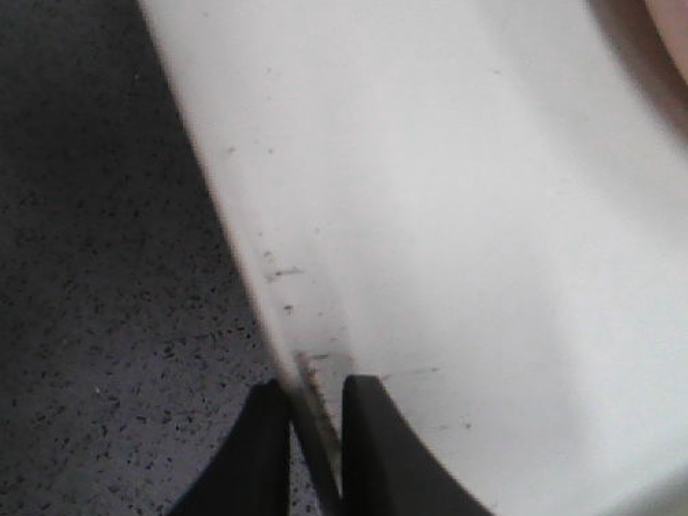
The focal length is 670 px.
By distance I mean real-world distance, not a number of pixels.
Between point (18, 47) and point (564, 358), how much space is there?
24.1 centimetres

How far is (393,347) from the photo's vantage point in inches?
5.26

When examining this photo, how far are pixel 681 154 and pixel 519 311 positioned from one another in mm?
55

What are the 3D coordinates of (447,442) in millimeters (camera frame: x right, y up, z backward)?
(21, -37, -137)

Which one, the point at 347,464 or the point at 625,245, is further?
the point at 625,245

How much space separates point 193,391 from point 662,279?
0.544 feet

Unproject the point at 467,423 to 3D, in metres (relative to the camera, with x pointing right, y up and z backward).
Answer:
(0.025, -0.034, -0.138)

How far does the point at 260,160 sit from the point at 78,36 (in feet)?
0.618

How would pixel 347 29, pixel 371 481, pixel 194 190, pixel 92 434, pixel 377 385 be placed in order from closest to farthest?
pixel 371 481 → pixel 377 385 → pixel 347 29 → pixel 92 434 → pixel 194 190

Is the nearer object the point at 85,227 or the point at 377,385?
the point at 377,385

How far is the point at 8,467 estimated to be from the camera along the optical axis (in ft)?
0.748

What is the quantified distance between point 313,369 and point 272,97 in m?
0.053

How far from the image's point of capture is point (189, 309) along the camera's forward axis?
25.7 cm

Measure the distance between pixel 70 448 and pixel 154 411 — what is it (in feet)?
0.102

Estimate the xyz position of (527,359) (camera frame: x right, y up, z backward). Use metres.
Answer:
(0.038, -0.021, -0.143)

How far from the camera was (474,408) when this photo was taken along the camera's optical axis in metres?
0.139

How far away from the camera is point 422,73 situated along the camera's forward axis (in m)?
0.139

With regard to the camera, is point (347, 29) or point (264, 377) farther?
point (264, 377)

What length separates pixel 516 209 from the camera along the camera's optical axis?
0.145 metres

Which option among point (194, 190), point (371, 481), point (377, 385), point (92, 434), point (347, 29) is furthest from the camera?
point (194, 190)

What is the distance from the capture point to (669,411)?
0.498ft

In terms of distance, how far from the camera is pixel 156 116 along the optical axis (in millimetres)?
273

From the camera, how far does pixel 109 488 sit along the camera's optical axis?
0.234 m
